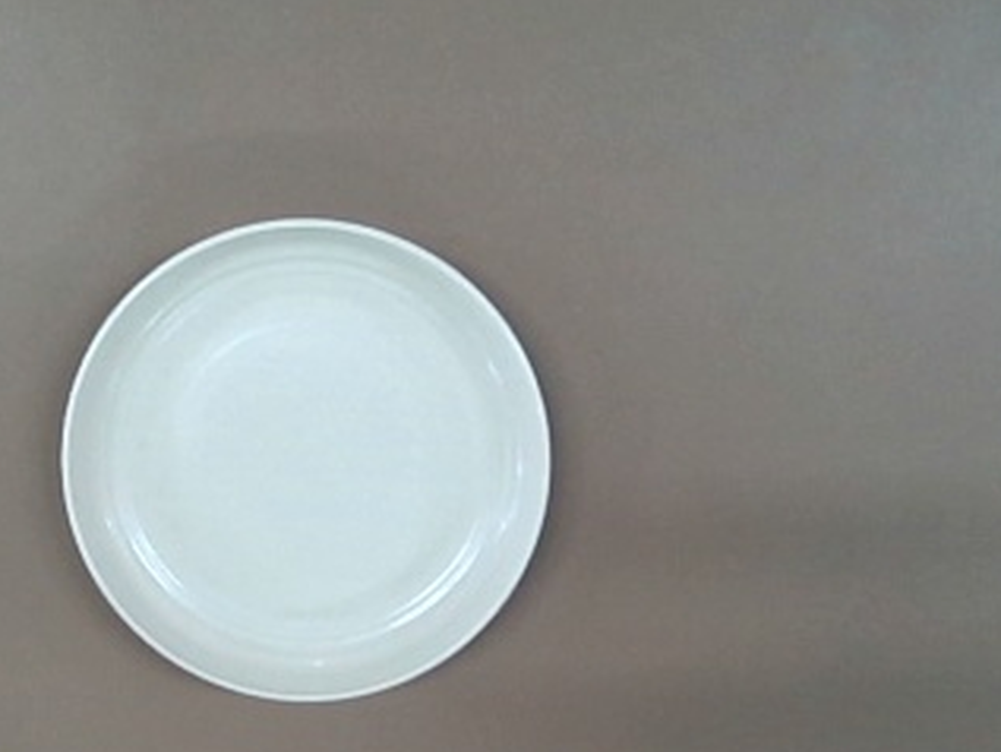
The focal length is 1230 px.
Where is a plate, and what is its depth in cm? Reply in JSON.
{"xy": [304, 434], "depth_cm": 51.4}
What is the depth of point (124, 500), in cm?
51.5
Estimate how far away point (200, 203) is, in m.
0.497
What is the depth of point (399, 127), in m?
0.491
